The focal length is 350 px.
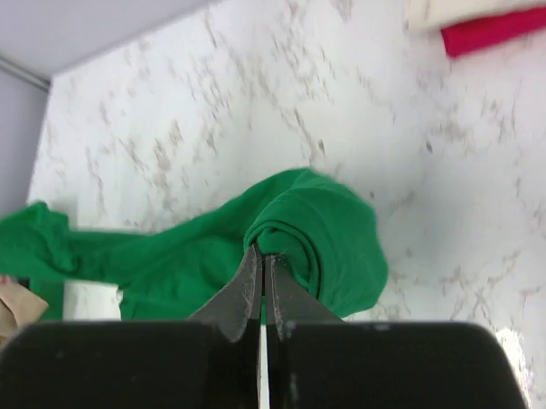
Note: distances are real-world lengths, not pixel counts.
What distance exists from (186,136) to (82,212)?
27.1 centimetres

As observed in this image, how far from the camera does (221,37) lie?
1.960ft

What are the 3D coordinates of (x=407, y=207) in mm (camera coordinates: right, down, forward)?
(147, 3, 386)

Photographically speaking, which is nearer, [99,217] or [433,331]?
[433,331]

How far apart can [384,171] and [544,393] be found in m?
0.25

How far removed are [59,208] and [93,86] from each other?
273 millimetres

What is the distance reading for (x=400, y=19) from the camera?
17.56 inches

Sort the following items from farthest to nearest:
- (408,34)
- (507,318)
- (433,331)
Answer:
(408,34)
(507,318)
(433,331)

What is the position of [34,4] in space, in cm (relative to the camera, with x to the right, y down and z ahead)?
(-44.3, -37.3, 64.8)

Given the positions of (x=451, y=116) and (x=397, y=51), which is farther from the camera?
(x=397, y=51)

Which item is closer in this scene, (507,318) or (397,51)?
(507,318)

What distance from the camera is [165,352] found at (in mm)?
32

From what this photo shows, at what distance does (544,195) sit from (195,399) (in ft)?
1.30

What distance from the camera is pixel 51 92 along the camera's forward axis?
84.4 cm

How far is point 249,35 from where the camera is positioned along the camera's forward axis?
566 mm

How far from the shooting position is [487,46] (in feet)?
1.24

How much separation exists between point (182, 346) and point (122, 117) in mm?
728

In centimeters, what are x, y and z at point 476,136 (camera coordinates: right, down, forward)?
(21.4, -7.1, 37.0)

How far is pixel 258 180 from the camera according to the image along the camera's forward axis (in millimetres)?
490

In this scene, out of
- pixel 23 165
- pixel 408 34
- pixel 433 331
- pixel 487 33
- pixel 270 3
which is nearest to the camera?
pixel 433 331

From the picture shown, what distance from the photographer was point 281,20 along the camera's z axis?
54.2 centimetres

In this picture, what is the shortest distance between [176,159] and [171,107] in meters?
0.10

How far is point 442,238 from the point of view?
36.2cm
